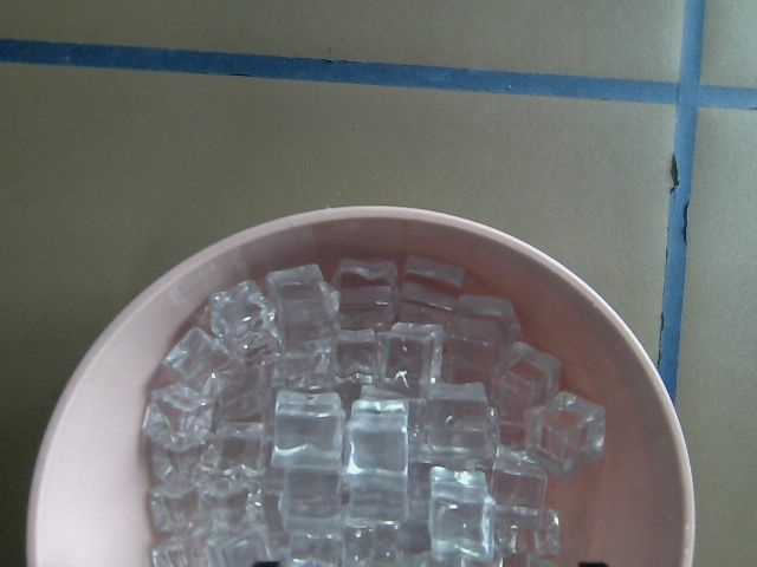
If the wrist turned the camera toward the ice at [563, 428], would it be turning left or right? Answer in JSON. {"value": "right"}
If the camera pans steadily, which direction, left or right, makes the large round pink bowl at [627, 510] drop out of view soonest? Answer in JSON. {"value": "left"}
